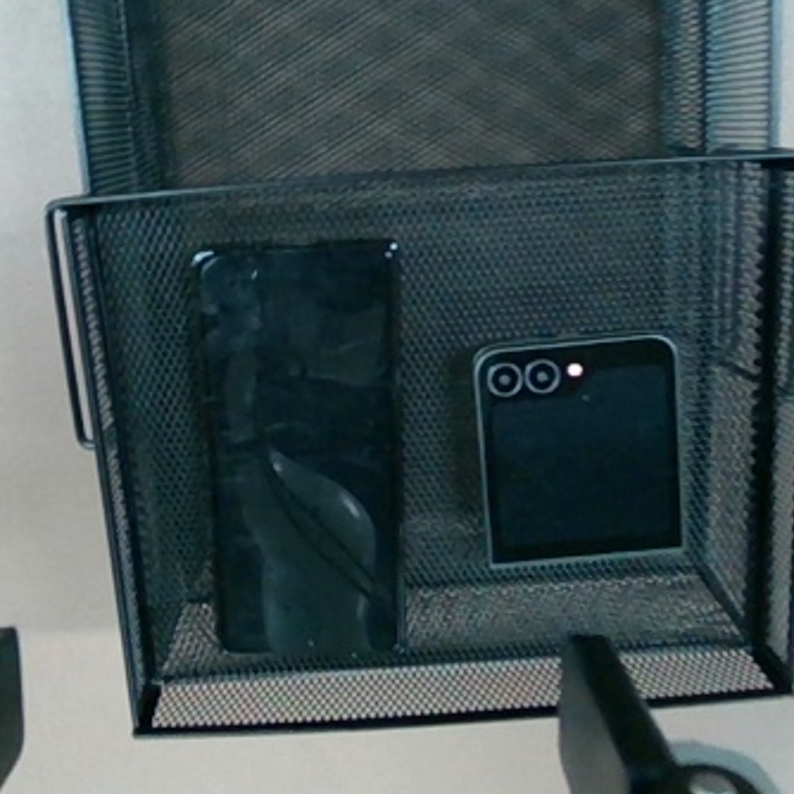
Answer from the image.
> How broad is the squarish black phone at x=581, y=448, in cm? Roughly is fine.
7 centimetres.
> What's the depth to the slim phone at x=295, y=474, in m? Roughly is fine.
0.34 metres.
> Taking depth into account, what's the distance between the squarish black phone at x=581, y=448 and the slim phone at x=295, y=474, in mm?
104 millimetres.
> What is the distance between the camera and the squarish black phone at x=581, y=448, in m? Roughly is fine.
0.33 metres.
